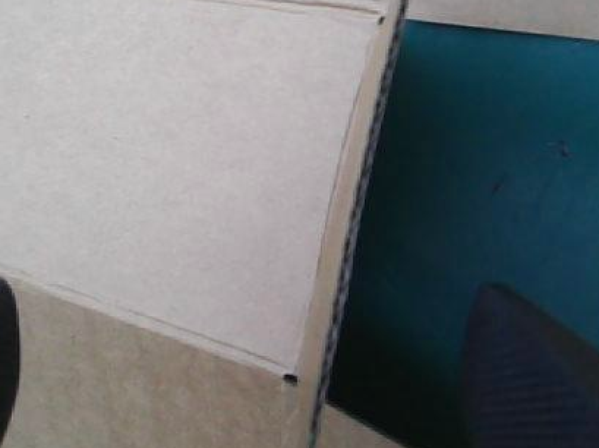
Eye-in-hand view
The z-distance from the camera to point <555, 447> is 9.9 centimeters.
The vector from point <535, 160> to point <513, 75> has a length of 2.2 centimeters.
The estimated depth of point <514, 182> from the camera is 19.5 centimeters.
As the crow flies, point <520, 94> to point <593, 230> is 3.8 centimeters.
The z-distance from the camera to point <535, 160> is 19.1 centimeters.
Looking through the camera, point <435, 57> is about 19.3 centimeters away.
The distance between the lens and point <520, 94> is 18.8 centimeters.
